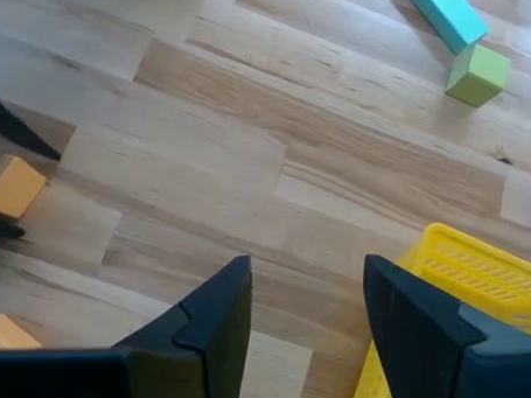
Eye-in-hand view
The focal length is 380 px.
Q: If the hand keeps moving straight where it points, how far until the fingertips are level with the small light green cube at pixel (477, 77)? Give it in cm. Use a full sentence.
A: Along the gripper's pointing direction, the small light green cube at pixel (477, 77) lies ahead of the fingertips by 20.0 centimeters.
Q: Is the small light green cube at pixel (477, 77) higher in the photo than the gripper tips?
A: Yes.
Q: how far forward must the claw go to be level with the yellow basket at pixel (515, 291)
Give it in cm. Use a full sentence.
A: The remaining forward travel before the fingers are even with the yellow basket at pixel (515, 291) is 11.5 centimeters.
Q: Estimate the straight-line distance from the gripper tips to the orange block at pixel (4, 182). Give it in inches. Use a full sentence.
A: From the end effector fingertips to the orange block at pixel (4, 182) it is 7.7 inches.
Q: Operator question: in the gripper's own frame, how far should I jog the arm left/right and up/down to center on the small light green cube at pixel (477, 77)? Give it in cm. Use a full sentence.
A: The alignment correction needed for the small light green cube at pixel (477, 77) in the tool frame is 13.8 centimeters to the right and 4.7 centimeters up.
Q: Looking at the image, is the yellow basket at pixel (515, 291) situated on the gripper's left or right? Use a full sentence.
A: With respect to the fingers, the yellow basket at pixel (515, 291) is located on the right.
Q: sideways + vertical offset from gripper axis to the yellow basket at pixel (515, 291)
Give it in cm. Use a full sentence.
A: The alignment correction needed for the yellow basket at pixel (515, 291) in the gripper frame is 14.4 centimeters to the right and 8.2 centimeters down.
